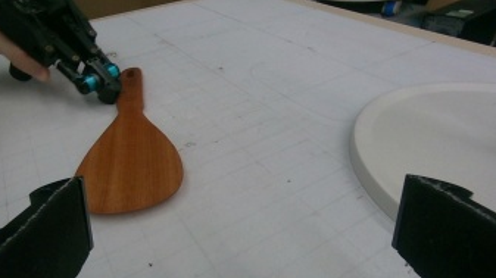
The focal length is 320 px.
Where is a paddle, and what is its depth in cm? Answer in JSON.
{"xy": [130, 169], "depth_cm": 22.6}
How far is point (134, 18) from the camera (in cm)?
54.4
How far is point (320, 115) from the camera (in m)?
0.272
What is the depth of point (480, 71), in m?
0.314
